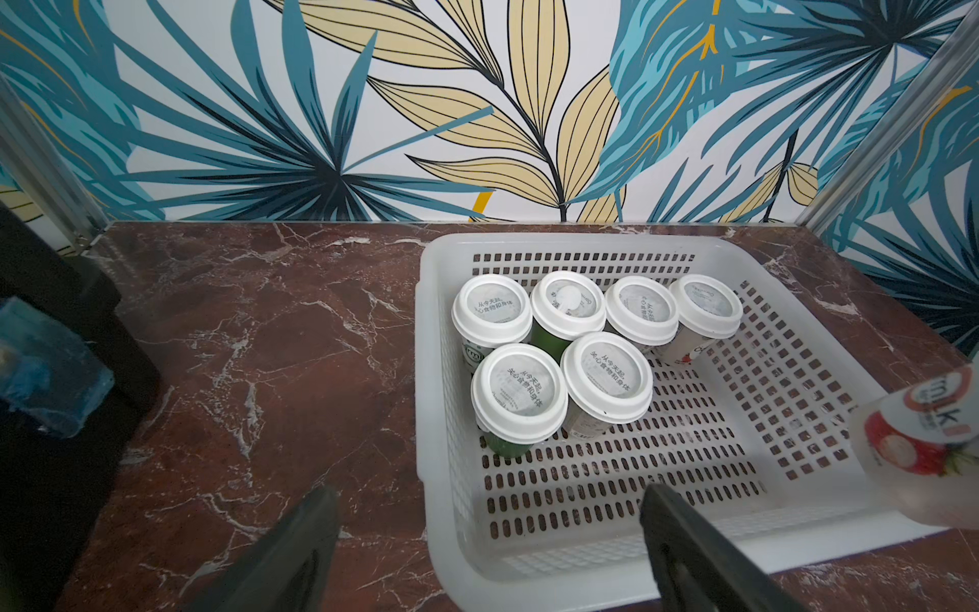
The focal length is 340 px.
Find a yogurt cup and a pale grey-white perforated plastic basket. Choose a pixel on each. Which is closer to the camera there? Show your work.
Yogurt cup: at (491, 307), depth ≈ 30.6 cm
Pale grey-white perforated plastic basket: at (739, 434), depth ≈ 34.0 cm
Depths: 30.6 < 34.0
Answer: yogurt cup
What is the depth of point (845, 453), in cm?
27.3
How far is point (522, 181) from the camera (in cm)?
53.2
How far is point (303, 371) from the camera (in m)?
0.331
